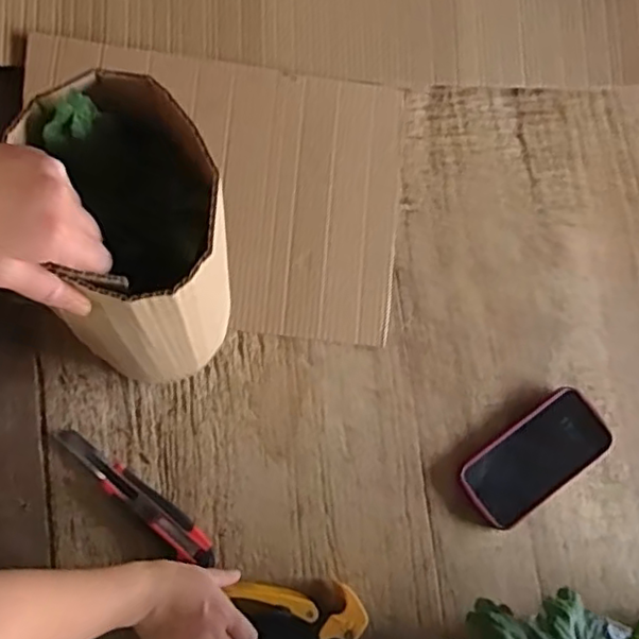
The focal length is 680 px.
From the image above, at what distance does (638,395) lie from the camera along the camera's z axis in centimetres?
75.8

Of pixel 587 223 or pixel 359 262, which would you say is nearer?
pixel 359 262

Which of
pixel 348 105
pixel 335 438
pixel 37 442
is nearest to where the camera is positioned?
pixel 37 442

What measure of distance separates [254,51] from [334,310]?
296 mm

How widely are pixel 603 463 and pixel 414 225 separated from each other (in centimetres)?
31.5

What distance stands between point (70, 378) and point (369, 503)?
32.0cm

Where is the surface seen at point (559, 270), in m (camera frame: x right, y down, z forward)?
(0.253, -0.045, 0.789)

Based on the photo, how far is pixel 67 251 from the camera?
340 millimetres

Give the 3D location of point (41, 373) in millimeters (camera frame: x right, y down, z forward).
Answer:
(-271, 55, 627)

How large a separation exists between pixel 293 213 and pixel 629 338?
1.263 ft

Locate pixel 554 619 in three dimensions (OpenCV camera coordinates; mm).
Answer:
(160, 212, 474)

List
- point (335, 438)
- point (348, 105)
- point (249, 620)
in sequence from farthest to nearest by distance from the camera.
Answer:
point (348, 105)
point (335, 438)
point (249, 620)

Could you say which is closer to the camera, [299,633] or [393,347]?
[299,633]

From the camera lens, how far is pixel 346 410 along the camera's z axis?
0.69 meters

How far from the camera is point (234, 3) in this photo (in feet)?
2.51

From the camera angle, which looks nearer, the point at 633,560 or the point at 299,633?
the point at 299,633

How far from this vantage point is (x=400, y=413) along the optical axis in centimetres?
70.0

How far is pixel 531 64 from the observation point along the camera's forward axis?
32.20 inches

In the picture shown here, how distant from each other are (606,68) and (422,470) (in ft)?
1.62

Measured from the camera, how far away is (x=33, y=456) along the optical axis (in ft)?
1.98

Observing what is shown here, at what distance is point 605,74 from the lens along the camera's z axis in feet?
2.75

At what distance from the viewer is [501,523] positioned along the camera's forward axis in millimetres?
682

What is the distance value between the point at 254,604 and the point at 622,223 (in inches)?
22.79
